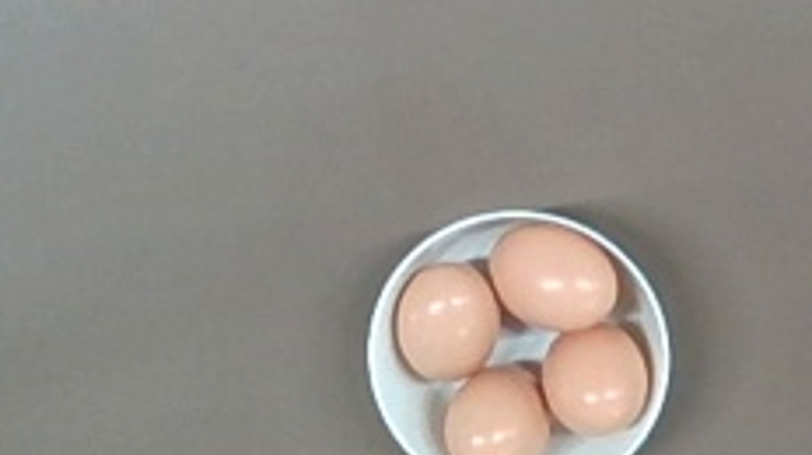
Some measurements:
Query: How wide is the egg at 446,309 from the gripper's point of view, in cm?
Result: roughly 4.0 centimetres
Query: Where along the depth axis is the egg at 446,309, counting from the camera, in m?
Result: roughly 0.530 metres
